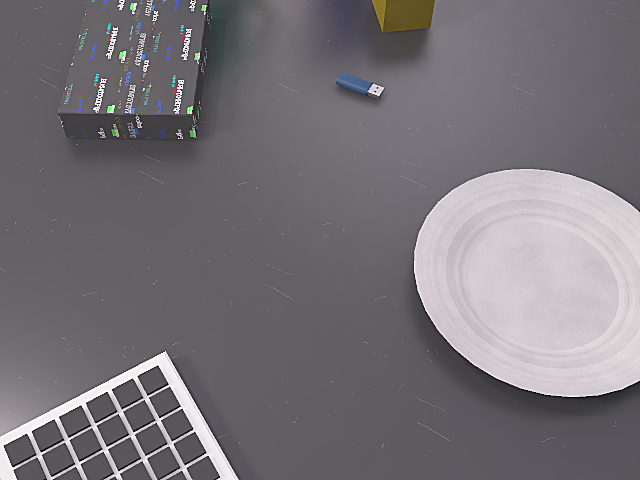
Question: Camera-to-plug at (359, 85) range?
Answer: Close to 28.4 in.

Question: The box at (138, 70): more than 20 in from the lens or not? Yes or no?
Answer: Yes

Question: Is the distance from the camera to point (246, 302) smaller than the distance from the camera to point (130, 454)? Yes or no?
Answer: No

Question: What's the distance to point (101, 479) from the camera position?
Answer: It's 19.7 in away.

